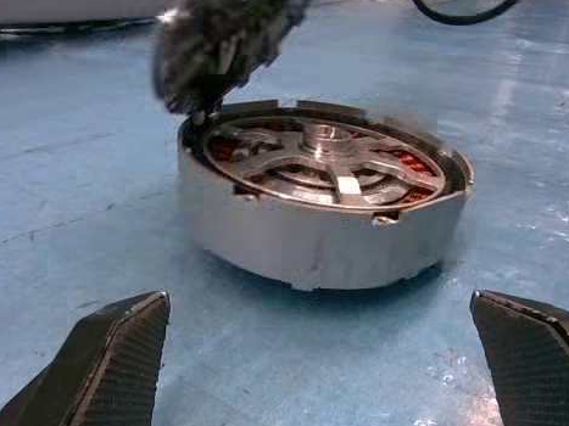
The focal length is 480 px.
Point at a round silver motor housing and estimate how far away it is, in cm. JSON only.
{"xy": [345, 241], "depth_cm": 12.6}
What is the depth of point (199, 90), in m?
0.161
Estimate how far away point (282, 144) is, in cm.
16.9
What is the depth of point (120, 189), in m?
0.215
